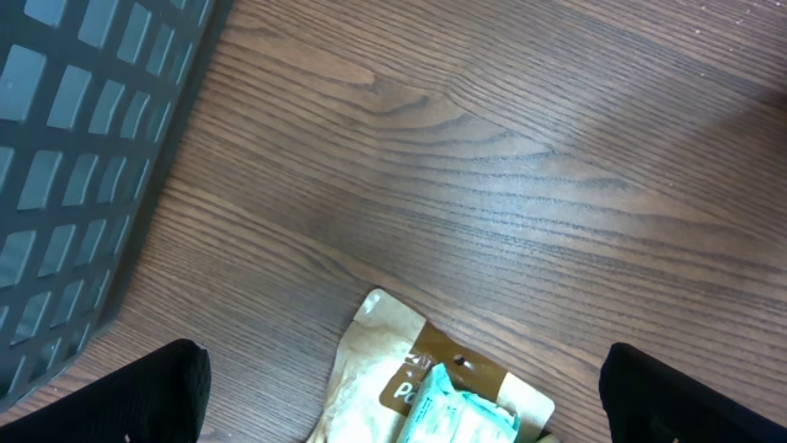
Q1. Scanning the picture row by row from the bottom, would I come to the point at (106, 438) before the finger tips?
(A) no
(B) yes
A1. (B) yes

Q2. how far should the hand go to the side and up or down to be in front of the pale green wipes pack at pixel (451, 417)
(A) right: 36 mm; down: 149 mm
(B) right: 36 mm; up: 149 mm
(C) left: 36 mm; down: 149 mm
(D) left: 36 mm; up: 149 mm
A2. (A) right: 36 mm; down: 149 mm

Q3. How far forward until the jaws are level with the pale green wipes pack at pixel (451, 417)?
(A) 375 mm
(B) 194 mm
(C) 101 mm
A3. (C) 101 mm

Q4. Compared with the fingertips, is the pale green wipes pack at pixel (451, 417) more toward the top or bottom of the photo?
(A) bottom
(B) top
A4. (A) bottom

